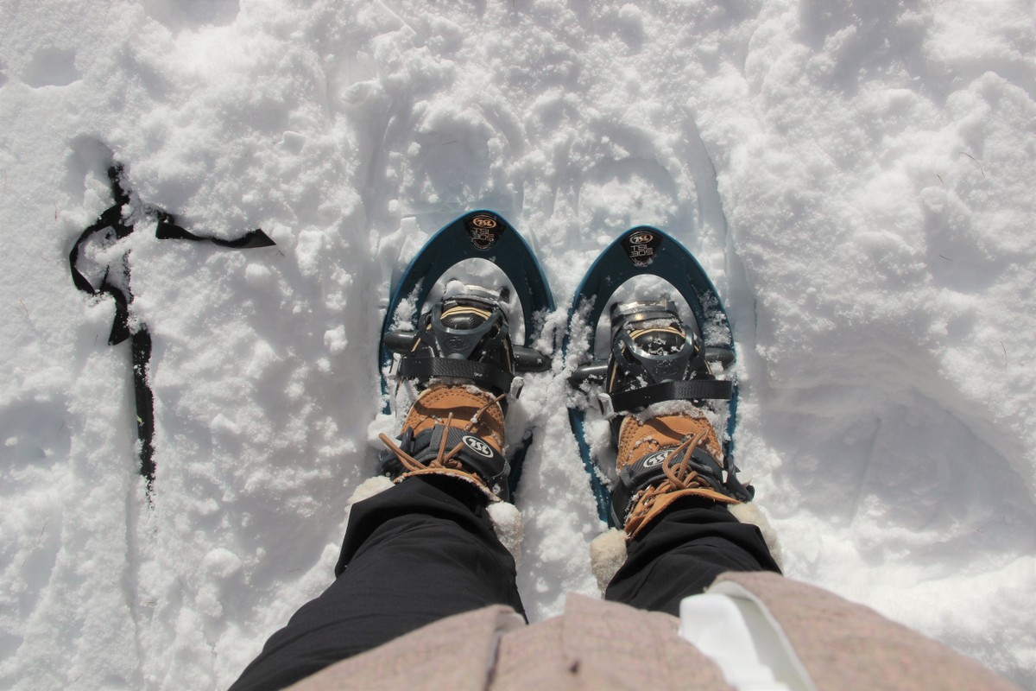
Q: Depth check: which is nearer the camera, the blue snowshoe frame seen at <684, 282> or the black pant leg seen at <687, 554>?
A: the black pant leg
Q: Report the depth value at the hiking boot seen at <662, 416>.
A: 84.8cm
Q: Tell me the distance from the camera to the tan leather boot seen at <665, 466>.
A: 78.1cm
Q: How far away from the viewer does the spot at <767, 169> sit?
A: 80.5cm
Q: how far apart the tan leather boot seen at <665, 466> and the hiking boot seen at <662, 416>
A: 8.1cm
